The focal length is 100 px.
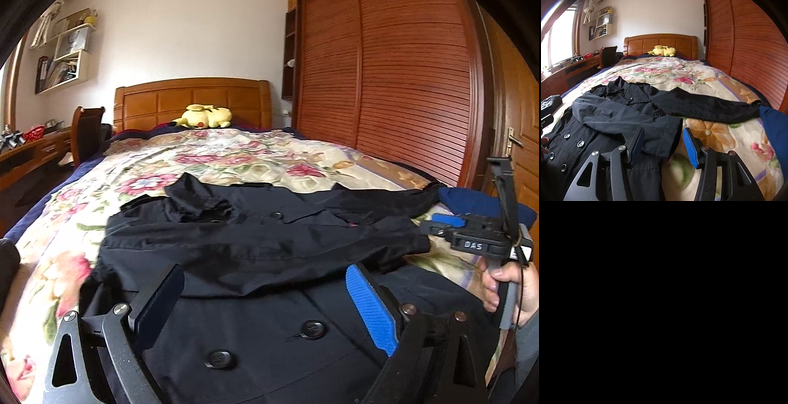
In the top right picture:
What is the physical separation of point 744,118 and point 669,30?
73.73 inches

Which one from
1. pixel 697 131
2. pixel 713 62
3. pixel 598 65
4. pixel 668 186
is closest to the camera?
pixel 668 186

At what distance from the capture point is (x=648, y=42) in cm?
149.4

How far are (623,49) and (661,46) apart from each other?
2.709 feet

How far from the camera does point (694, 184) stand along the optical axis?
0.126 metres

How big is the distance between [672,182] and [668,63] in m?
1.272

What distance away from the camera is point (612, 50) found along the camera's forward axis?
114.7 cm

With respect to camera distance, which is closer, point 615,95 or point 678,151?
point 678,151

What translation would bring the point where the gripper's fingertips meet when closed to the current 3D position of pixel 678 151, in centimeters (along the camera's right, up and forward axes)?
(2.8, -5.7, 5.2)

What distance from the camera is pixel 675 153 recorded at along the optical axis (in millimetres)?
177

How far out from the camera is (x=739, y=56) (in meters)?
0.570

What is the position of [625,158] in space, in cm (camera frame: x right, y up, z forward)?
(-3.0, -4.1, 6.3)

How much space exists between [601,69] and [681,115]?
134.5cm

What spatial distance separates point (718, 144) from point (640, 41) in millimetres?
1924

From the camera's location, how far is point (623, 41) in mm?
1529

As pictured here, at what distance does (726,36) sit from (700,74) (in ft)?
2.088

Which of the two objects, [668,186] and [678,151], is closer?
[668,186]

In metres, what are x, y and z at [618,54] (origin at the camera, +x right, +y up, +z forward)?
(-0.852, 0.948, 1.465)

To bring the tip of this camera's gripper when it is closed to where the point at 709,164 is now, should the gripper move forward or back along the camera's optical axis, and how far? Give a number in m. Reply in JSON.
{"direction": "back", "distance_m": 0.075}

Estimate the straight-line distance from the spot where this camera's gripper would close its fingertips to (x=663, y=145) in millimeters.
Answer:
25

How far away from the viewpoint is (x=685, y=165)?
157 mm

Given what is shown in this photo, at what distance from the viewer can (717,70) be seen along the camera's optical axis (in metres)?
0.700

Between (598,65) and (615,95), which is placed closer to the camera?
(615,95)

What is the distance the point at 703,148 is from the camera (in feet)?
0.233

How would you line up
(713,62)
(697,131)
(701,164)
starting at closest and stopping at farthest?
1. (701,164)
2. (697,131)
3. (713,62)

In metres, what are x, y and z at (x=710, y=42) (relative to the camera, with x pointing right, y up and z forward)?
(0.690, 0.939, 1.091)

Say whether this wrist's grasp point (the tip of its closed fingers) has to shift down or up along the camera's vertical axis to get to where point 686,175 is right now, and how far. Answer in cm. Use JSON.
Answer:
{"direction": "down", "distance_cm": 9.3}
